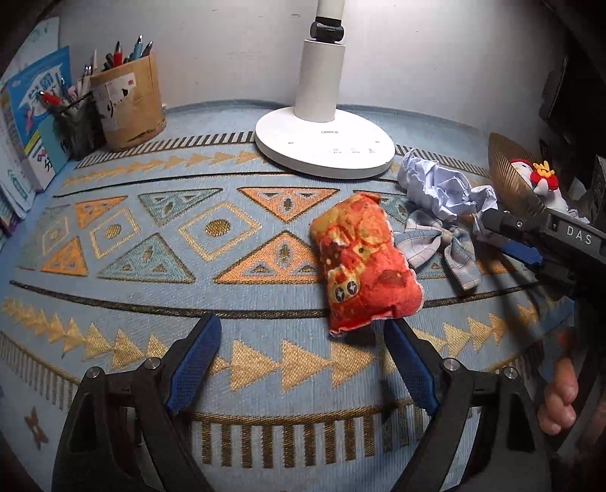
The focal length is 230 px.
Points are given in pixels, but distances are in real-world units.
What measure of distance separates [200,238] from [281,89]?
0.827 feet

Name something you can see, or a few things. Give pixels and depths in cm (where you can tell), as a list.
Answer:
- checked cloth (439, 242): 15.4 cm
- snack-print pouch (361, 260): 11.2 cm
- brown pen holder (126, 101)
- patterned mat (159, 242): 14.8 cm

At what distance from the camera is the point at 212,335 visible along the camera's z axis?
104 mm

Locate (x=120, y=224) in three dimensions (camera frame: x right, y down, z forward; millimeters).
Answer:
(-153, -24, 154)

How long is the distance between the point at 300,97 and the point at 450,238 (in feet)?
0.702

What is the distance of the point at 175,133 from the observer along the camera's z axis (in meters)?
0.244

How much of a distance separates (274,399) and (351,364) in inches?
1.80

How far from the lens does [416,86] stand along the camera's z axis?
0.833 feet

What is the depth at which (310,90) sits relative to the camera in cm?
21.0

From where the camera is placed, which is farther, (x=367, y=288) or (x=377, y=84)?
(x=377, y=84)

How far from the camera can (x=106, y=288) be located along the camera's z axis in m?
0.122

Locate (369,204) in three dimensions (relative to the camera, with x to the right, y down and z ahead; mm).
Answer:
(40, -27, 128)

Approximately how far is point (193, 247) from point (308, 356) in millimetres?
103

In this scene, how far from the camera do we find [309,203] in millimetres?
182

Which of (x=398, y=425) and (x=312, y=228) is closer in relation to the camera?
(x=398, y=425)

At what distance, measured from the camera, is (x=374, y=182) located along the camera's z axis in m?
0.208

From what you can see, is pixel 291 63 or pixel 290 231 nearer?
pixel 290 231

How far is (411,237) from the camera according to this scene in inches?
6.11
